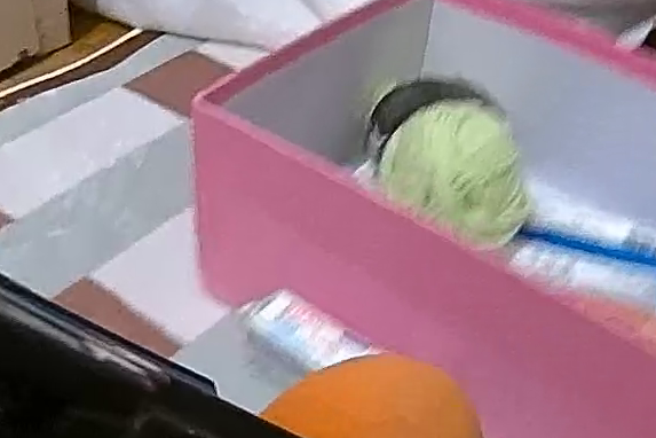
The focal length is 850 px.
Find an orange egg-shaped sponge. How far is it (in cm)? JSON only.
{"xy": [401, 430], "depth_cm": 12.5}
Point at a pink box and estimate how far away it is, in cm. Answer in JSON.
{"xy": [605, 414], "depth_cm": 29.2}
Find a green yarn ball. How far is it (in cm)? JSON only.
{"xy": [452, 156], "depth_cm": 39.5}
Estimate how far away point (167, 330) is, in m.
0.400
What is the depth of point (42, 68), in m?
0.572
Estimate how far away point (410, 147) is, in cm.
40.6
